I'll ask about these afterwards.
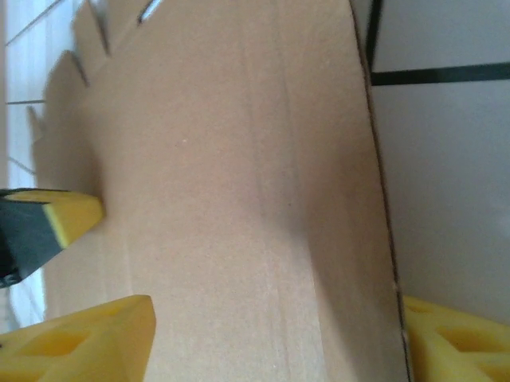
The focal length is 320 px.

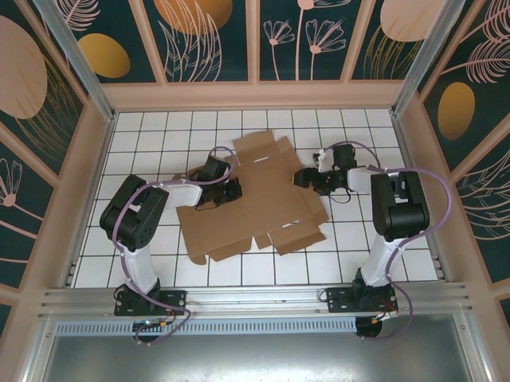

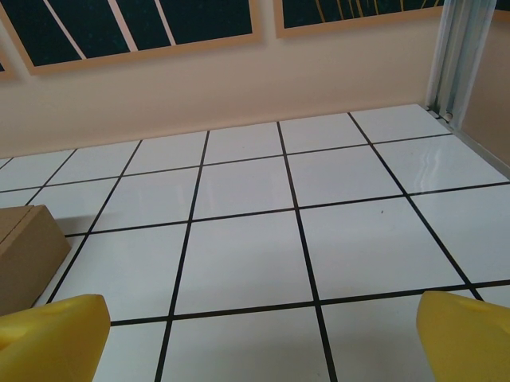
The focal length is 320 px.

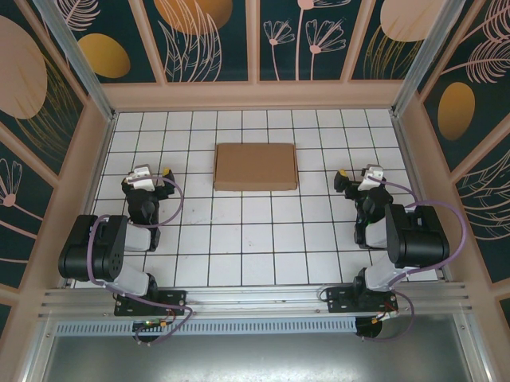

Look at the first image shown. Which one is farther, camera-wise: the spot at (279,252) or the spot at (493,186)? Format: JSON {"answer": "spot at (279,252)"}
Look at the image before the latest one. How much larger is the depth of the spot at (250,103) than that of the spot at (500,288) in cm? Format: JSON {"answer_cm": 26.9}
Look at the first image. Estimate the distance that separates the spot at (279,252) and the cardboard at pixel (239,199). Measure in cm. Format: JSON {"answer_cm": 3.1}
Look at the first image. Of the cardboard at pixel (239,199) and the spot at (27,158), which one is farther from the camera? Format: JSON {"answer": "spot at (27,158)"}
